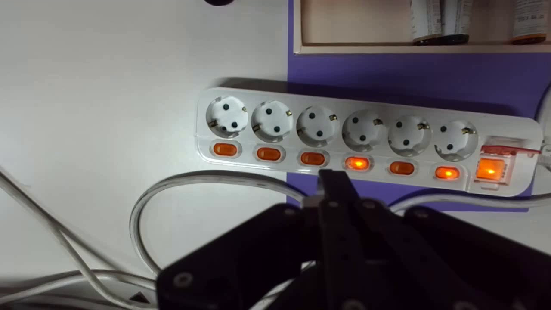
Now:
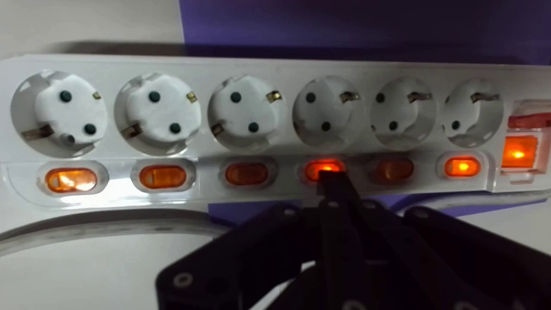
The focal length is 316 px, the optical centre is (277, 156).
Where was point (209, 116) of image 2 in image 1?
[297, 124]
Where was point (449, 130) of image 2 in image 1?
[444, 149]
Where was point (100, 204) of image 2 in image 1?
[235, 164]
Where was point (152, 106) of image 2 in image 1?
[267, 116]
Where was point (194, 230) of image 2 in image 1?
[277, 188]
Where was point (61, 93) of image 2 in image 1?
[224, 105]
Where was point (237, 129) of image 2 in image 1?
[310, 133]
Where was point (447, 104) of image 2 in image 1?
[444, 133]
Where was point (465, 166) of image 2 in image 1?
[450, 173]
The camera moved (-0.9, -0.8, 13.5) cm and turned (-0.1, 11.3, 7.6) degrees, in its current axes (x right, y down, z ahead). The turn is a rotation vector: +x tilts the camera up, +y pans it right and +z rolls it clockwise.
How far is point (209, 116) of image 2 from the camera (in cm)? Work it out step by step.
Match in image 1: (297, 124)
Lens distortion: small
Without the rotation = (297, 124) rotated by (0.1, -11.3, -7.6) degrees = (230, 125)
Shift in x = 230 - 209 = 21 px
Pixels from centre = 230 - 277 = -47 px
Depth = (focal length · move right - pixels from centre · move ahead) / shift = (316 · (-0.9) - (-47) · 13.5) / 21 = (-284.4 - (-634.5)) / 21 = 350.1 / 21 = 16.7 cm
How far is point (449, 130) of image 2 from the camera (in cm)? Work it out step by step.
Match in image 1: (444, 149)
Lens distortion: small
Without the rotation = (444, 149) rotated by (0.1, -11.3, -7.6) degrees = (369, 133)
Shift in x = 369 - 449 = -80 px
Pixels from centre = 369 - 277 = 92 px
Depth = (focal length · move right - pixels from centre · move ahead) / shift = (316 · (-0.9) - 92 · 13.5) / (-80) = (-284.4 - 1242) / (-80) = -1526.4 / (-80) = 19.1 cm
